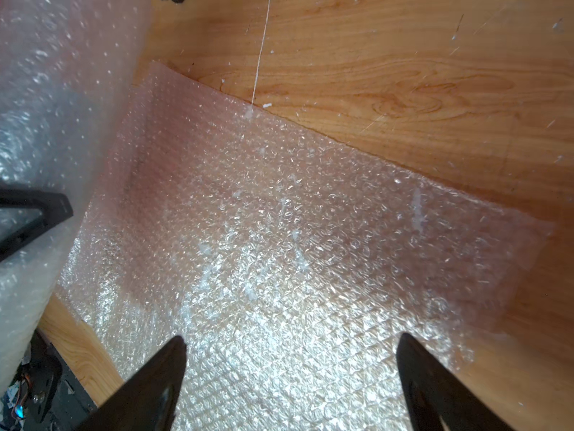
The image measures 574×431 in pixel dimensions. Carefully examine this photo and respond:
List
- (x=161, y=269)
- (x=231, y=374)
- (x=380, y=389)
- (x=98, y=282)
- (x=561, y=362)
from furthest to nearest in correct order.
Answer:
(x=98, y=282) > (x=161, y=269) > (x=231, y=374) > (x=380, y=389) > (x=561, y=362)

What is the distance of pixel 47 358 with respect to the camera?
0.342 metres

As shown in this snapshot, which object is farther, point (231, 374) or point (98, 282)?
point (98, 282)

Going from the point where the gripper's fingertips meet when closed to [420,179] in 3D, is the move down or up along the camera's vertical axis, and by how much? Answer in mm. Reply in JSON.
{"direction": "up", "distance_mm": 72}

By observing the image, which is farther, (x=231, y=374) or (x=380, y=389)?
(x=231, y=374)

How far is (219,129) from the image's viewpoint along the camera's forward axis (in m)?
0.255

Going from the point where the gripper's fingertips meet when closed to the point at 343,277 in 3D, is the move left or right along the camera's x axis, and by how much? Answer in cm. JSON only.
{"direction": "right", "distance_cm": 3.8}

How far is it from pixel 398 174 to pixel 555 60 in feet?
0.335

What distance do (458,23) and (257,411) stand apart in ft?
0.998

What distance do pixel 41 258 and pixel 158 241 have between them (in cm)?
9.5

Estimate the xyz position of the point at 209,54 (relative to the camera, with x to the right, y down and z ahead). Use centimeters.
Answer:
(-8.9, -17.4, 27.8)

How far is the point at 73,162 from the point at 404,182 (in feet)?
0.806

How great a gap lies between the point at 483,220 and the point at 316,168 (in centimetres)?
11.5

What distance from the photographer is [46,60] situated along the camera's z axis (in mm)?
168

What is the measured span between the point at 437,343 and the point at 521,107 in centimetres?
14.1

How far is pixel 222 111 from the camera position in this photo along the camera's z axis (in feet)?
0.838

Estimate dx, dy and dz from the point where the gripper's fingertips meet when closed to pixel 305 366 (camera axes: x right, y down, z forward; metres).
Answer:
(0.011, 0.056, 0.084)

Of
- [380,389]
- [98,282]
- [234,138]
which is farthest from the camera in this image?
[98,282]

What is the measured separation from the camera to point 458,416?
0.205 ft

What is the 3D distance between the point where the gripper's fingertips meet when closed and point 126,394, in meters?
0.055

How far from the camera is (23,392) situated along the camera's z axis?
0.355 metres

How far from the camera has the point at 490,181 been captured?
0.468 ft

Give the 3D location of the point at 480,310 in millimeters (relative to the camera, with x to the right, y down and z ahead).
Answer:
(112, 51, 138)

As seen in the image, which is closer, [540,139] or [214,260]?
[540,139]

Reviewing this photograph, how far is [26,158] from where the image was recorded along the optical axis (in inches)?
6.56

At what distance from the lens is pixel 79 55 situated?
179mm

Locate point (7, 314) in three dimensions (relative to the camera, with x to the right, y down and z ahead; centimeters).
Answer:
(-21.3, 7.0, 19.0)
